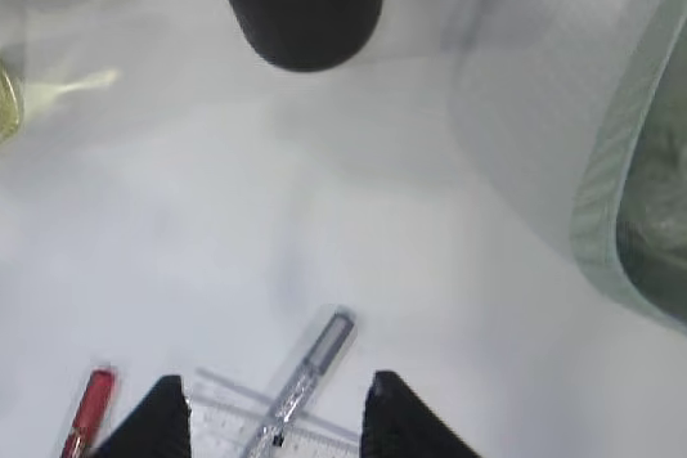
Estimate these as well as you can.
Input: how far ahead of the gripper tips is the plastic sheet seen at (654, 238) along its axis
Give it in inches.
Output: 7.2 inches
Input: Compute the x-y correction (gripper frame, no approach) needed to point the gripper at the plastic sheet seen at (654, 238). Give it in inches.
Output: right by 7.5 inches, down by 1.8 inches
